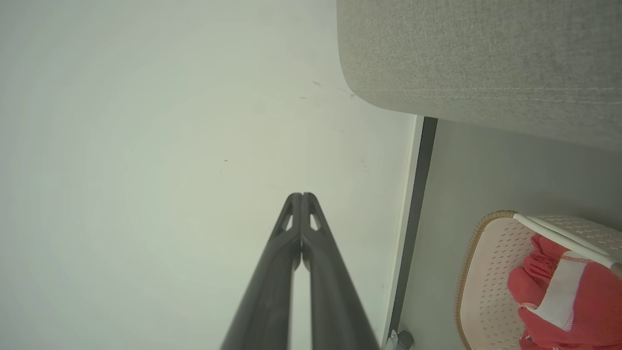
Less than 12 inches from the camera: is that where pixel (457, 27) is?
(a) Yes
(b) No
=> (a)
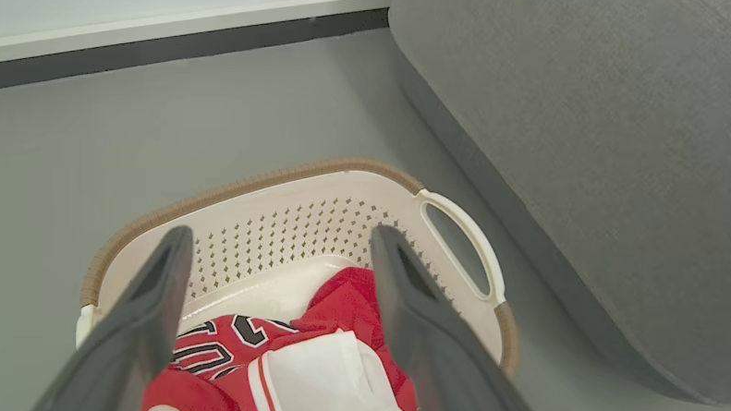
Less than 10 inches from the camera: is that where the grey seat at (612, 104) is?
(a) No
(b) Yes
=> (a)
